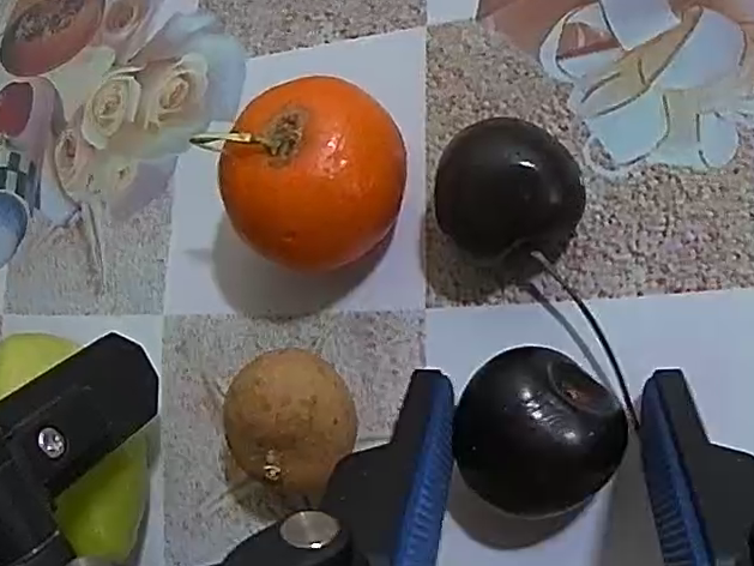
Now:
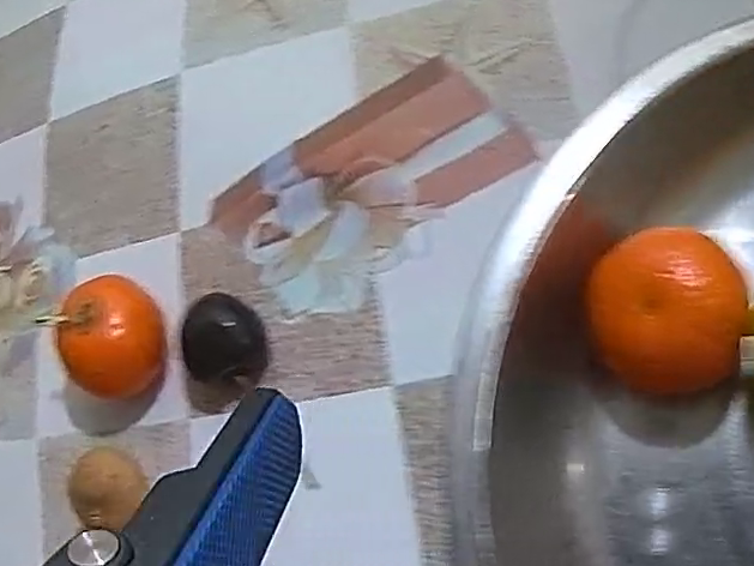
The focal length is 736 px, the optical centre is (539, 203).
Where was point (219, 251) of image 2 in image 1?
[495, 58]
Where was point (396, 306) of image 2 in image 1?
out of view
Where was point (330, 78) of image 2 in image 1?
out of view
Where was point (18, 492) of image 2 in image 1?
hidden
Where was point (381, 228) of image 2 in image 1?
out of view
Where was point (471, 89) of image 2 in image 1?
out of view
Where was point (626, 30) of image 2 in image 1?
out of view
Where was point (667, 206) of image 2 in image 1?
out of view
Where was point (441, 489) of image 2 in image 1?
out of view
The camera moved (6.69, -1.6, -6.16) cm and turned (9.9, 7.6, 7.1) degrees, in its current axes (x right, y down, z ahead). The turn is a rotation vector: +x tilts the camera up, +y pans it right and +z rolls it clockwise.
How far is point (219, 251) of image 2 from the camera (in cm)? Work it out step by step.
Same point in image 1: (495, 58)
Lens distortion: too large to triangulate
Depth by eye ≈ 21.0 cm
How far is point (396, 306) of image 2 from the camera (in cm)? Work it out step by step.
Same point in image 1: out of view, so can't triangulate
Depth by eye ≈ 19.8 cm
